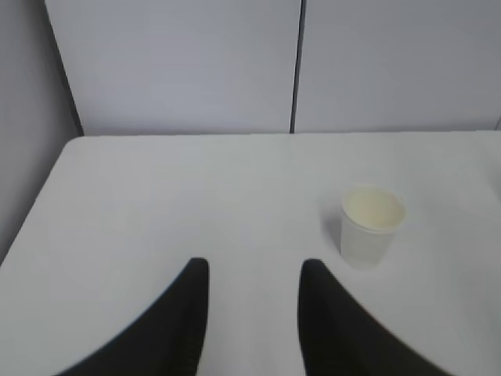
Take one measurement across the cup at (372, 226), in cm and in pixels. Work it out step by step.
Real size ≈ 9.3 cm
Edges: (371, 268), (374, 185)
Apparent size = √((374 - 371)² + (268 - 185)²) = 83 px
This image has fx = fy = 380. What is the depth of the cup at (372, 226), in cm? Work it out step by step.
Depth = focal length · real size / apparent size = 380 · 9.3 / 83 = 42.6 cm
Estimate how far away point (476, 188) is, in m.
0.55
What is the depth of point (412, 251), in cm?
46.3
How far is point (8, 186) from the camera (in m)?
0.50
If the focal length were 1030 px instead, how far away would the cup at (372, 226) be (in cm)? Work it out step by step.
Depth = focal length · real size / apparent size = 1030 · 9.3 / 83 = 115.4 cm
